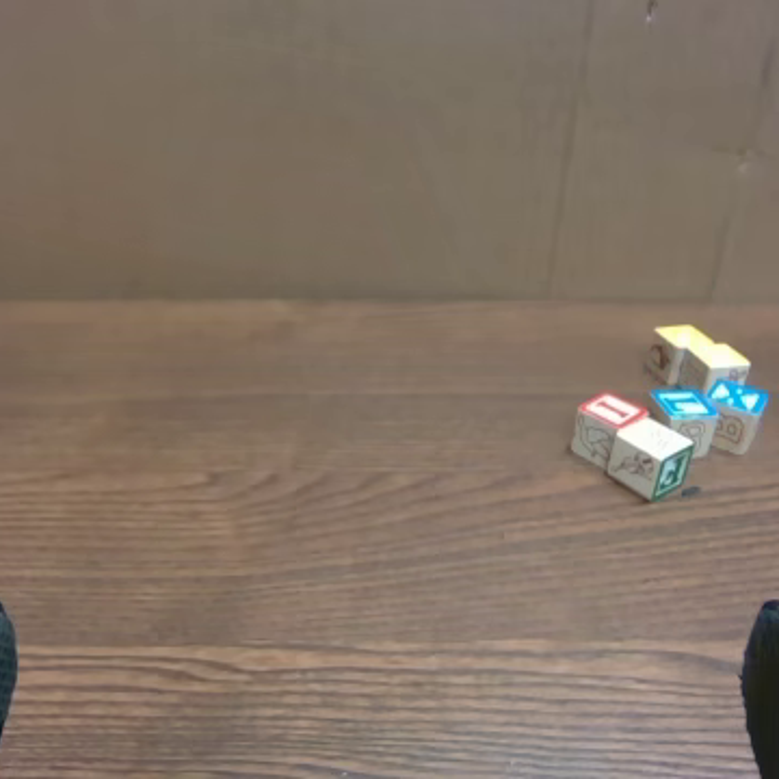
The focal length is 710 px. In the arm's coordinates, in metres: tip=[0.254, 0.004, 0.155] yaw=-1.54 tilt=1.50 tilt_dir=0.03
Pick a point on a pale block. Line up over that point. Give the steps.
Pale block: at (652, 451)
Spot straight below the gripper: below the picture
Gap right in the picture ~ 0.154 m
Gap up in the picture ~ 0.242 m
Picture right, in the arm's axes = (cos(yaw), sin(yaw)) = (cos(-1.54), sin(-1.54)) = (0.031, -1.000)
Picture up, in the arm's axes = (-sin(yaw), cos(yaw)) = (1.000, 0.031)
Move = gap right * picture right + gap up * picture up = 0.154 * (0.031, -1.000) + 0.242 * (1.000, 0.031) = (0.247, -0.146) m
Goal = tip + move = (0.254, 0.004) + (0.247, -0.146) = (0.501, -0.142) m
Length of the move = sqrt(0.247**2 + (-0.146)**2) = 0.287 m
Lined up before moving (within 0.02 m)? 0.287 >= 0.02, so no
